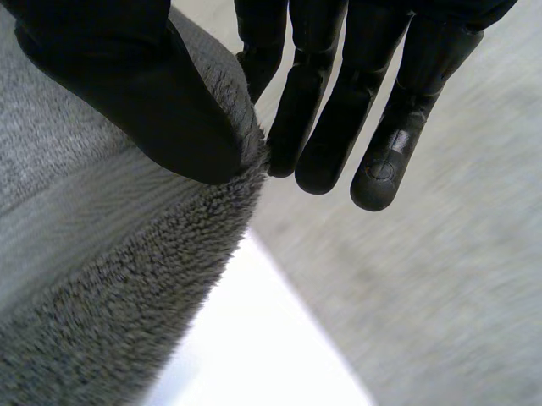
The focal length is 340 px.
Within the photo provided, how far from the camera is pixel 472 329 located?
0.607 meters

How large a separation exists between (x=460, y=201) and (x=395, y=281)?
0.193m

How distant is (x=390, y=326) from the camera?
669 millimetres

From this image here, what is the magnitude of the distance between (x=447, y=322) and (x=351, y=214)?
27.0 cm

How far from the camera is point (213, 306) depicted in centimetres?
58.3

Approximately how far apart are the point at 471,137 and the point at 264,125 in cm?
40.7

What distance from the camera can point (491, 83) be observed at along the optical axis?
565 millimetres

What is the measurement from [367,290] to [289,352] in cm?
20.2

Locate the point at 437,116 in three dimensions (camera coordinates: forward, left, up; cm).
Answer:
(60.4, -30.9, 15.3)

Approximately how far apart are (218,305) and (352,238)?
0.299m

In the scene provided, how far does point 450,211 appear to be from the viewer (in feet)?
1.995

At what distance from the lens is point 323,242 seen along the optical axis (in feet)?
2.348

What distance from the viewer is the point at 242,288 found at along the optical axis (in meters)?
0.654

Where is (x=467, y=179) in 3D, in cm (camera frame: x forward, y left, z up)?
(59.2, -35.7, 3.7)

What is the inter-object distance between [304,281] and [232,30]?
59.7 centimetres

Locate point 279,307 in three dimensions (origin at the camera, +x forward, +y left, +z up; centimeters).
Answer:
(68.0, -2.2, -21.9)

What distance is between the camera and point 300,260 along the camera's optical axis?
74.3 centimetres

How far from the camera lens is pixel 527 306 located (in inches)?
22.37
